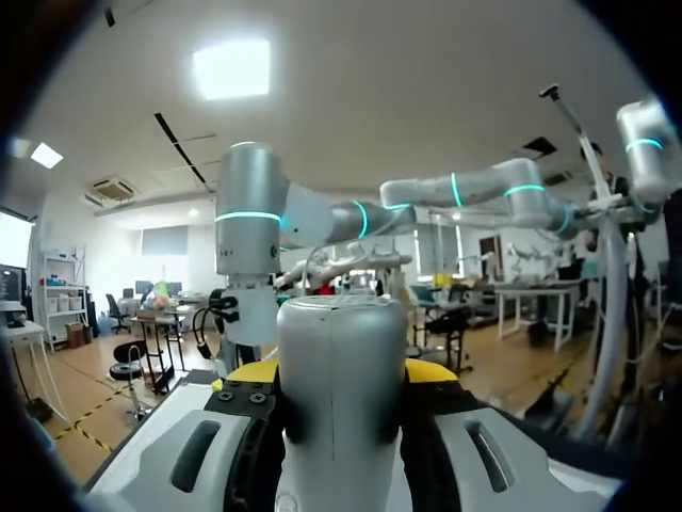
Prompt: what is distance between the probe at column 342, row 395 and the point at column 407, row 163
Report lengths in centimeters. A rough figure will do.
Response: around 344 cm

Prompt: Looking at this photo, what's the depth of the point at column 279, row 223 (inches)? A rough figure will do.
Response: around 12 in

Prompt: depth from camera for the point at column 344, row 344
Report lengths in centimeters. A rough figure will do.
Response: around 7 cm

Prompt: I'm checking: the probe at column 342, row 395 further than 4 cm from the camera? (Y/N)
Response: Y

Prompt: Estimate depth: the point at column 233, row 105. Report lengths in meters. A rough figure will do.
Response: around 1.52 m

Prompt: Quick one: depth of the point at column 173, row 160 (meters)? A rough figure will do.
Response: around 2.07 m

